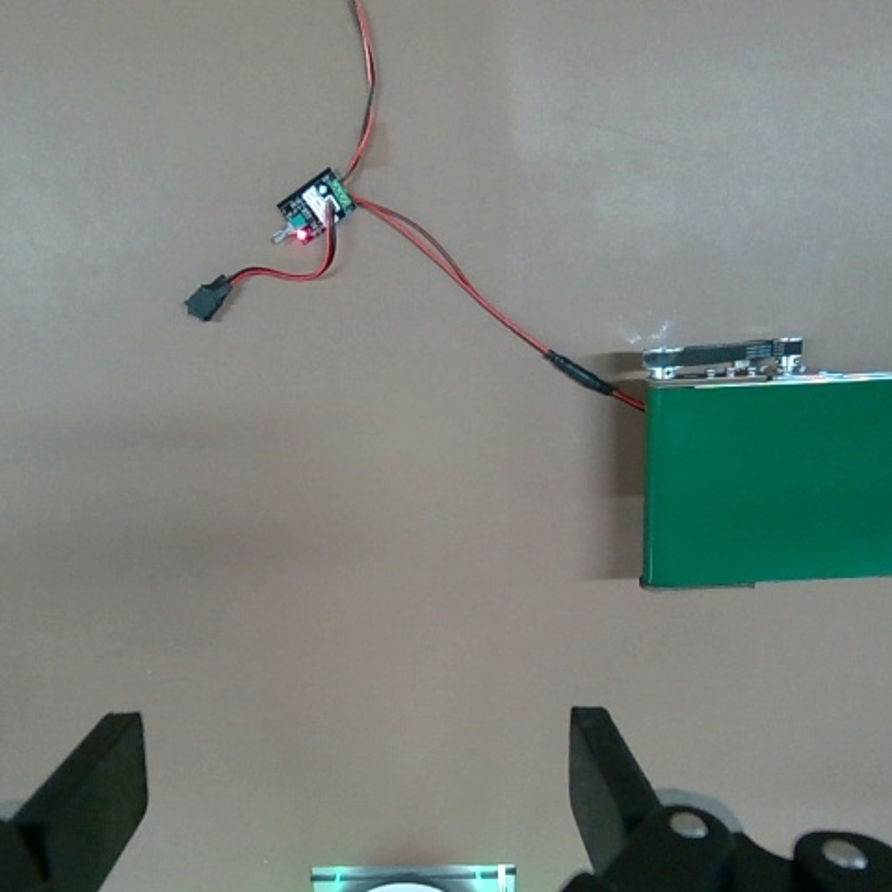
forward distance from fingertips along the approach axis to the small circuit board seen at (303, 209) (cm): 39.0
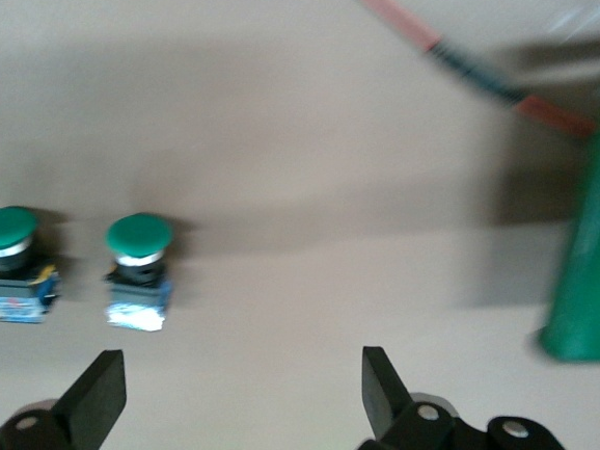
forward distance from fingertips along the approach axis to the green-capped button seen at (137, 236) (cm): 9.0
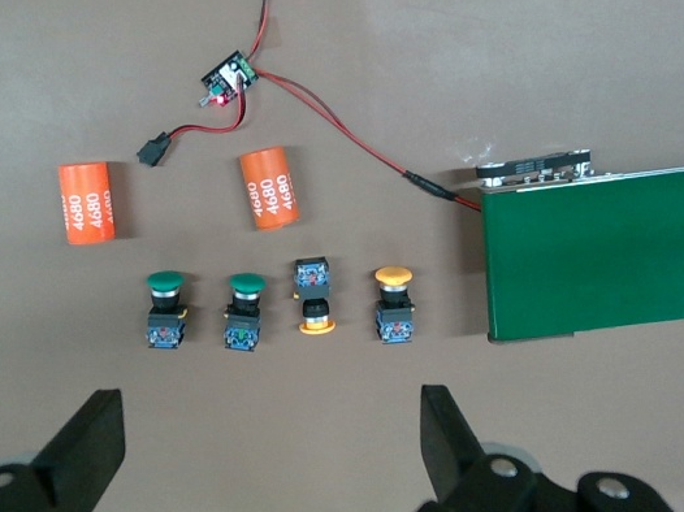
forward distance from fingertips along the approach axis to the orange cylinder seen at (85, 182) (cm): 34.4
